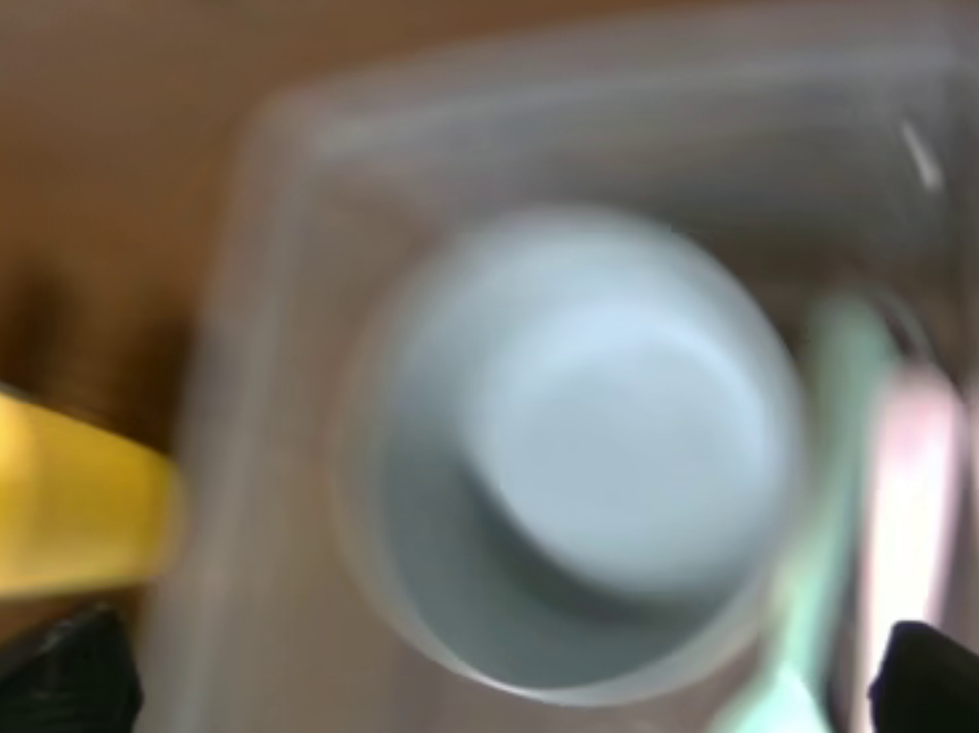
To put the yellow cup at (14, 514) where the pale grey cup at (568, 480) is, should it go right or left in the photo?
[A] right
[B] left
[A]
is the pale grey cup at (568, 480) less than 3 inches across
[A] Yes
[B] No
[B]
